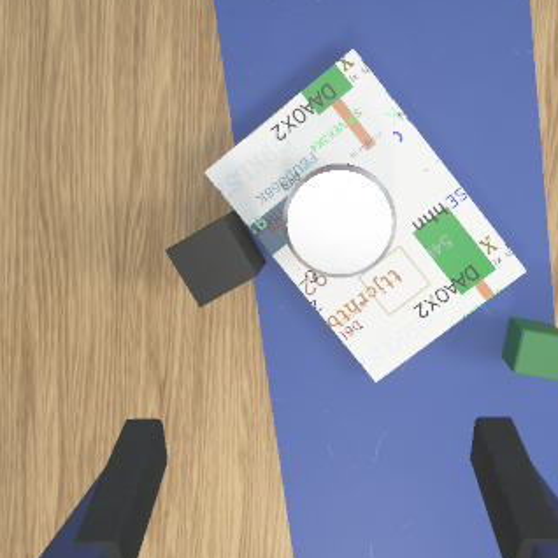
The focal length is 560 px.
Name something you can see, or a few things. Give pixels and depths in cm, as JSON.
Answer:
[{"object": "block", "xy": [216, 258], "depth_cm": 41.9}, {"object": "cube", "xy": [534, 348], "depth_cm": 42.2}, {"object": "book", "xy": [430, 206], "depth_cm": 42.8}, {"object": "can", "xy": [339, 220], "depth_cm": 40.4}]

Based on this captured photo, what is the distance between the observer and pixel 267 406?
0.50 meters

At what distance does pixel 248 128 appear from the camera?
0.44 metres

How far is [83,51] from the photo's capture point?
0.45m

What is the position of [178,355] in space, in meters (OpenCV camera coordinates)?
(-0.086, 0.064, 0.498)

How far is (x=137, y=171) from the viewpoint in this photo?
46.4 cm

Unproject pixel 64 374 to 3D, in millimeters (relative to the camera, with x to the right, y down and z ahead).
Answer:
(-187, 82, 515)

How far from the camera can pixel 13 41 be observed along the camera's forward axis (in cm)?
45.1

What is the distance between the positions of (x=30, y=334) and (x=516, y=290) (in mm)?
416

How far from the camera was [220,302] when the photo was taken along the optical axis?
482 mm

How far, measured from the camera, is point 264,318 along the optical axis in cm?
47.9

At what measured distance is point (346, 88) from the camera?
415 mm
